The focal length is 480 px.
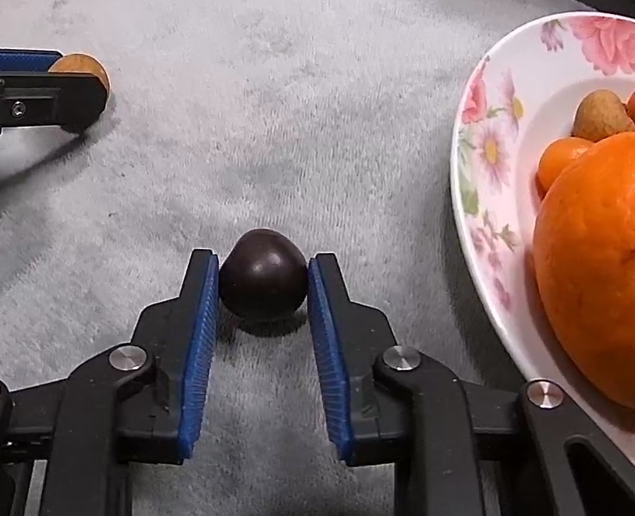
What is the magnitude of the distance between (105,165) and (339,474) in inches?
5.08

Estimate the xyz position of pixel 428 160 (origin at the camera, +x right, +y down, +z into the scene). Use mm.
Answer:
(39, -33, 162)

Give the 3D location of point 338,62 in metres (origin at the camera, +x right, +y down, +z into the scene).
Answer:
(0.009, -0.078, 0.183)

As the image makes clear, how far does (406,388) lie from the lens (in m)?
0.080

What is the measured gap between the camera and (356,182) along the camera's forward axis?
0.520 ft

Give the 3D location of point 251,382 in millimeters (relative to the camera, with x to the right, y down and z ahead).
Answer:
(-17, 34, 128)

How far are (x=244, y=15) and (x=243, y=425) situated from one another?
0.570 feet

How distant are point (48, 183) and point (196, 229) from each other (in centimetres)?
6.1

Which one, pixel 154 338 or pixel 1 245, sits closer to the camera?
pixel 154 338

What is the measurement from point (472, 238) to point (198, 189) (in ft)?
0.296

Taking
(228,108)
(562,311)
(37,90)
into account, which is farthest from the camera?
(228,108)

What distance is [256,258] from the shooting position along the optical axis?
12.4 cm

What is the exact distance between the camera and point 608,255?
84 mm

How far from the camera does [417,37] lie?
0.191m

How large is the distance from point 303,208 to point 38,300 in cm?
9.0

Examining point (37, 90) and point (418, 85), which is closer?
point (37, 90)

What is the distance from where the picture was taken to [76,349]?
0.128 meters

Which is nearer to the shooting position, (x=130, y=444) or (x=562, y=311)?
(x=130, y=444)

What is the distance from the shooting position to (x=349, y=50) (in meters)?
0.187

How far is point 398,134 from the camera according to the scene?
168 millimetres

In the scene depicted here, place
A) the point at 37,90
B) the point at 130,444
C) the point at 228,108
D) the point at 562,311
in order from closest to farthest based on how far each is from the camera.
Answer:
the point at 130,444
the point at 562,311
the point at 37,90
the point at 228,108

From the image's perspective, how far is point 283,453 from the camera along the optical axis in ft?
0.388

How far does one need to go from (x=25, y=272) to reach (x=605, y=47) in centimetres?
23.4
